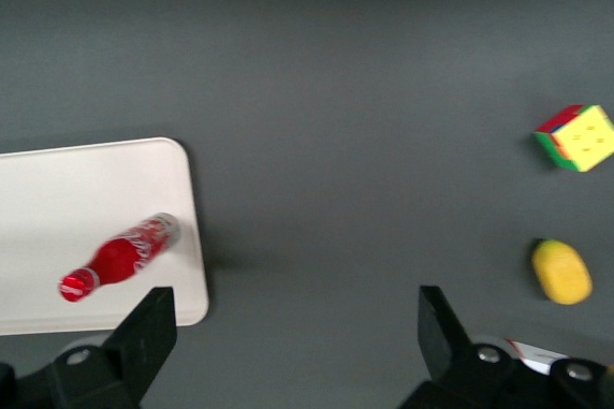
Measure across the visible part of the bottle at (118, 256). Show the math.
True size: about 4.5 cm
Opposite edges: (108, 240), (131, 275)
Size in the image = sqrt((131 - 108)^2 + (275 - 240)^2) = 42 px
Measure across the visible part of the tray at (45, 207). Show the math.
True size: about 26.5 cm
Opposite edges: (80, 146), (89, 329)
Size in the image = sqrt((89 - 80)^2 + (329 - 146)^2) = 183 px
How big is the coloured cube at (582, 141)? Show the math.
True size: about 7.1 cm
Opposite edges: (562, 112), (597, 162)
Size in the image = sqrt((597 - 562)^2 + (162 - 112)^2) = 61 px
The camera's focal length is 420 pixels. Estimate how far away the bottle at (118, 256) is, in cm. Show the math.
Distance = focal length * true size / size in the image = 420 * 4.5 / 42 = 45.0 cm
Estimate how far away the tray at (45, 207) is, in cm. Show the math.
Distance = focal length * true size / size in the image = 420 * 26.5 / 183 = 60.8 cm
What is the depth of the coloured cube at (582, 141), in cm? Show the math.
Distance = focal length * true size / size in the image = 420 * 7.1 / 61 = 48.9 cm
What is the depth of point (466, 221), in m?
0.541
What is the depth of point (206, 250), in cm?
56.9
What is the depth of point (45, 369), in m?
0.096
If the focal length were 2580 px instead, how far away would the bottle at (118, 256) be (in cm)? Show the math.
Distance = focal length * true size / size in the image = 2580 * 4.5 / 42 = 276.4 cm
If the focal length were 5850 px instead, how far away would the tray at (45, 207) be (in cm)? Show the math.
Distance = focal length * true size / size in the image = 5850 * 26.5 / 183 = 847.1 cm
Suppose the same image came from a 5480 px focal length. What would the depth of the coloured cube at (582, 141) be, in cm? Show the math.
Distance = focal length * true size / size in the image = 5480 * 7.1 / 61 = 637.8 cm
